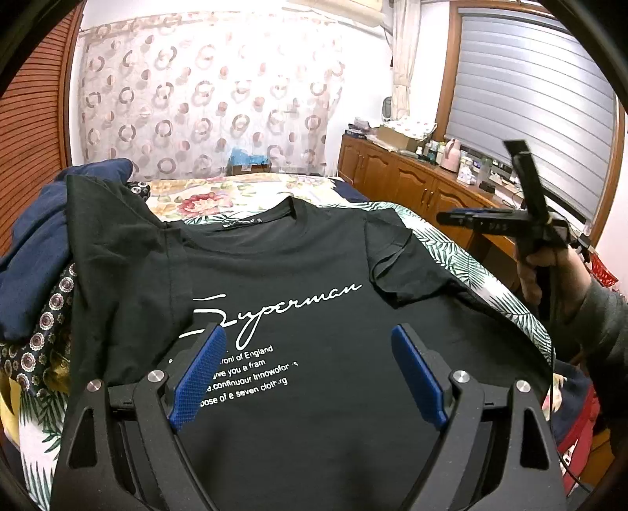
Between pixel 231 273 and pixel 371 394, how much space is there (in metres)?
0.183

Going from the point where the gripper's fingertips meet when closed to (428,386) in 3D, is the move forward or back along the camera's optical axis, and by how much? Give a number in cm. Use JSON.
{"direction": "back", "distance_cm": 6.2}

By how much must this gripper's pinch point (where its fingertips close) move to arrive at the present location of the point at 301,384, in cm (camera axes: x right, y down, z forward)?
(-0.4, 5.5, 3.8)

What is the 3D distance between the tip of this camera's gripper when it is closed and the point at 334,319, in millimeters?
100

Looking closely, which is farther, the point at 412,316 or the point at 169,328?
the point at 412,316

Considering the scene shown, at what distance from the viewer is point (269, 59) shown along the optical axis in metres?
1.348

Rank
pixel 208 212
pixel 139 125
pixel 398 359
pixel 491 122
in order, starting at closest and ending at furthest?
pixel 398 359
pixel 208 212
pixel 491 122
pixel 139 125

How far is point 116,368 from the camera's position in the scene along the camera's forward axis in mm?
133

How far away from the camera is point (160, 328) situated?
0.576 ft

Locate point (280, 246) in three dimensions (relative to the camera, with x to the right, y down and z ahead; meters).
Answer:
(-0.034, -0.025, 0.306)

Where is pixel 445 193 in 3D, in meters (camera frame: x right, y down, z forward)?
(0.800, -0.421, 1.199)

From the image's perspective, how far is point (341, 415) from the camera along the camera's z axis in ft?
0.495

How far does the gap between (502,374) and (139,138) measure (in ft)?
7.148

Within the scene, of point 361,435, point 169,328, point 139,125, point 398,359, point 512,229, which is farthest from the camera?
point 139,125

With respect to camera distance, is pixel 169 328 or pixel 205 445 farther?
pixel 169 328

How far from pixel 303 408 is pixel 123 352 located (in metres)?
0.150

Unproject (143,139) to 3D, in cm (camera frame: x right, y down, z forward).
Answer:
(-125.2, -96.2, 135.4)

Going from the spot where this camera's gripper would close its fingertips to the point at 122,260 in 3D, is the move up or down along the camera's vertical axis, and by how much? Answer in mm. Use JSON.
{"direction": "up", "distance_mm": 40}

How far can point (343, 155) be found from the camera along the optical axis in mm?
2074

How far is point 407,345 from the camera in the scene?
92 millimetres

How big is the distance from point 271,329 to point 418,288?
0.181 m

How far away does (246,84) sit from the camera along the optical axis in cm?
143.2

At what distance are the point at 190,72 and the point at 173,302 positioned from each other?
1905 millimetres

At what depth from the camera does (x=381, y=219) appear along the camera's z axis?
40.0 cm

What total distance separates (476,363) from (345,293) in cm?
16.7

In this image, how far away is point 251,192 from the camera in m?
1.061
